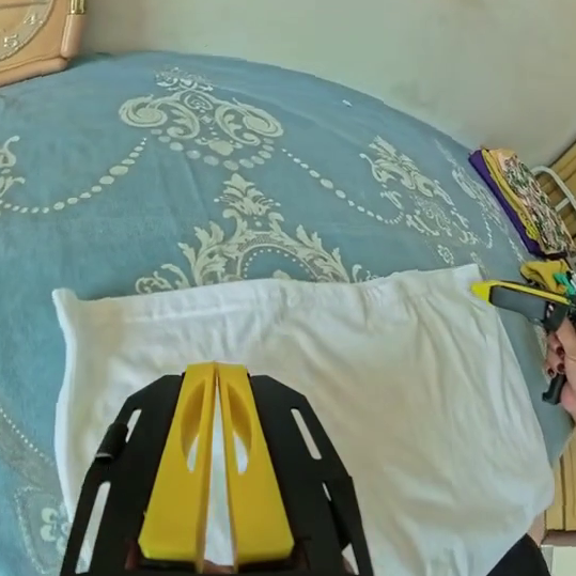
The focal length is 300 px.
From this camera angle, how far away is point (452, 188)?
0.993 meters

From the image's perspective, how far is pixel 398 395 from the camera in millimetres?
394

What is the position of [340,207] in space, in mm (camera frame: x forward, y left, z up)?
(584, -102, 154)

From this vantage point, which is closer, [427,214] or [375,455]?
[375,455]

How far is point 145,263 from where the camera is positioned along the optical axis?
1.158 feet

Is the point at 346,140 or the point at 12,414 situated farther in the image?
the point at 346,140

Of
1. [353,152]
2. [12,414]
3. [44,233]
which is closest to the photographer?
[12,414]

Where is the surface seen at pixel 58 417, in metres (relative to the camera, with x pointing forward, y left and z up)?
(0.204, 0.213, -0.110)

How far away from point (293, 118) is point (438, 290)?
53.6cm

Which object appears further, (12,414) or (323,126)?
(323,126)

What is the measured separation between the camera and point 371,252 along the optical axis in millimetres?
545

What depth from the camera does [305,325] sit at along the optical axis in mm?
391

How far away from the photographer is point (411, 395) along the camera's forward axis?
406 mm

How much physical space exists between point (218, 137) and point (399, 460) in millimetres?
637

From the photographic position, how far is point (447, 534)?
0.313 meters

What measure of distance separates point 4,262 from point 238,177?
38.9cm

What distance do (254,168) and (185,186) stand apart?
0.488ft

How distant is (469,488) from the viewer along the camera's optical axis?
369 millimetres

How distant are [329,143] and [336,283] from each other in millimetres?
454

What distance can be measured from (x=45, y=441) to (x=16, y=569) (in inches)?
5.40

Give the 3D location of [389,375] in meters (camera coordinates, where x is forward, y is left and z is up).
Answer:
(0.406, -0.147, -0.114)

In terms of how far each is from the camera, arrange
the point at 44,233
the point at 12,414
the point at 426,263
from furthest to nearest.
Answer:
the point at 426,263
the point at 44,233
the point at 12,414

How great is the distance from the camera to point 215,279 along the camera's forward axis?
37.9 cm
